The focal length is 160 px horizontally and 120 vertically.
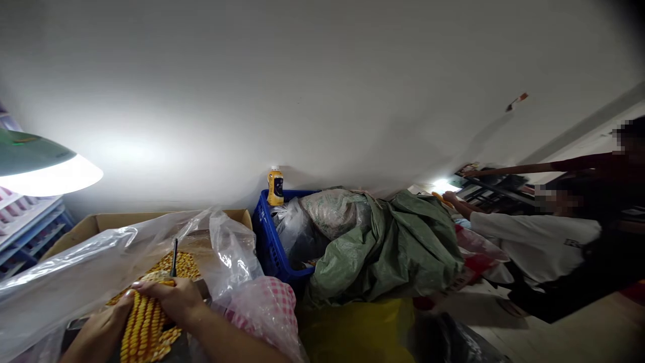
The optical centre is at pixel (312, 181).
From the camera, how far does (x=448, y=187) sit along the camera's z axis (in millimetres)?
1547

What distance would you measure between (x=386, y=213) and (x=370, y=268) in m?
0.255

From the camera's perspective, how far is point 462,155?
4.813 feet

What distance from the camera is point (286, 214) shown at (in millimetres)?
632

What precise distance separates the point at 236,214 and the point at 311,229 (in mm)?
346

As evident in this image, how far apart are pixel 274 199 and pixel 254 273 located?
0.373 metres

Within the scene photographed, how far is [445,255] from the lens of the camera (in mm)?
403

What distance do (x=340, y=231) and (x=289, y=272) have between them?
24.1 cm

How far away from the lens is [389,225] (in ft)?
1.754

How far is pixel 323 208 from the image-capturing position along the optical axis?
24.73 inches

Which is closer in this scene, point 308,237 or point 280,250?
point 280,250

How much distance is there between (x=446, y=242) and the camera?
45.5 cm

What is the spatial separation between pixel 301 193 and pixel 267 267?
1.464 feet

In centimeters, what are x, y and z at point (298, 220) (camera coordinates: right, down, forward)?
(-5.4, 20.6, 63.1)

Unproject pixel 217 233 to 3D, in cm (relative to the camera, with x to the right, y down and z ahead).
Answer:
(-24.5, 18.1, 41.0)

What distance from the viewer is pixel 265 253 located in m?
0.579

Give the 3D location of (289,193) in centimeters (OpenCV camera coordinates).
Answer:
(-11.4, 8.6, 82.2)

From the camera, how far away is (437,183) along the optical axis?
1.497 metres

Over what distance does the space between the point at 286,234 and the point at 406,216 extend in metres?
0.417
